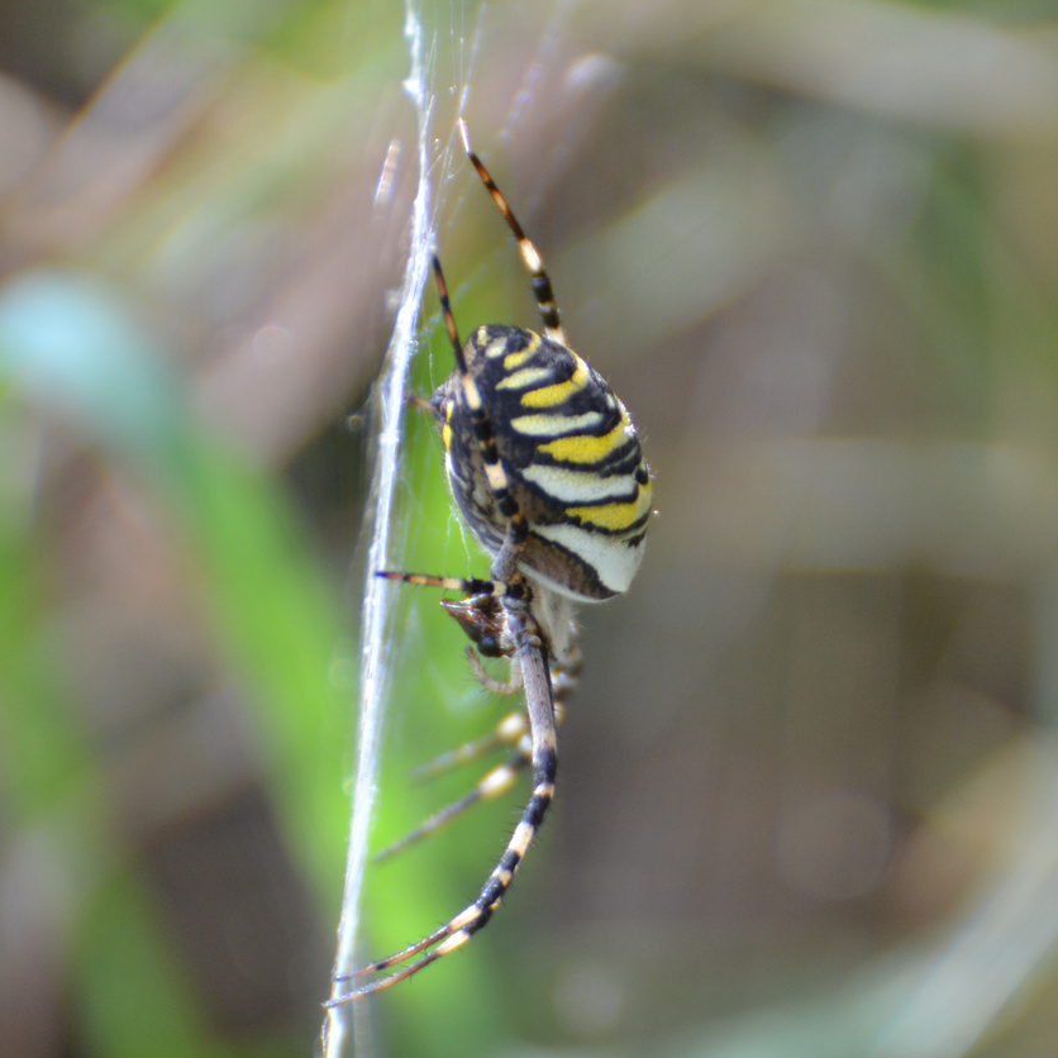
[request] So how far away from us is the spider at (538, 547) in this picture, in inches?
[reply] Its depth is about 3.2 inches.
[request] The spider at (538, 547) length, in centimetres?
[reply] Looks like 3.6 centimetres.
